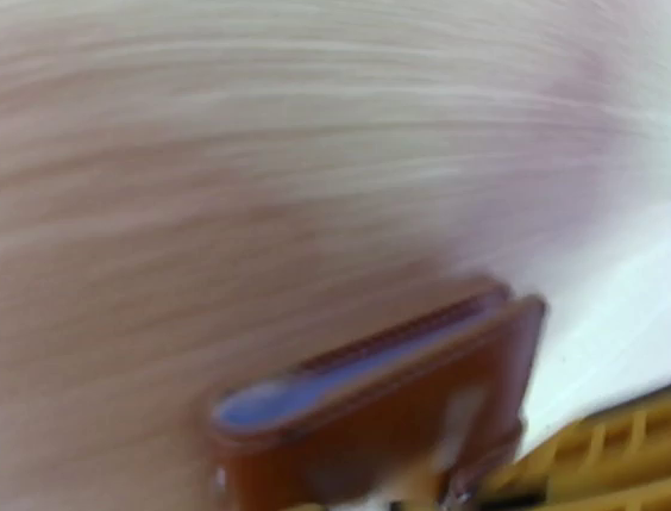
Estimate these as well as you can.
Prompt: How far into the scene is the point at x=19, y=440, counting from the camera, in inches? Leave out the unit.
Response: 2.4

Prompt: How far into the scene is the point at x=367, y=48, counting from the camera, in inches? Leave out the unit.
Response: 2.9

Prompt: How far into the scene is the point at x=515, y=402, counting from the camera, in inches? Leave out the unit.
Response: 4.5

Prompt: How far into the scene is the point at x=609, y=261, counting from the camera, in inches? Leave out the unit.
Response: 6.1

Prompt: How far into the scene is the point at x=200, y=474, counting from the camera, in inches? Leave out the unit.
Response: 3.3

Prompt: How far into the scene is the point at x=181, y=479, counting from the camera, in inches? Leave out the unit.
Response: 3.3

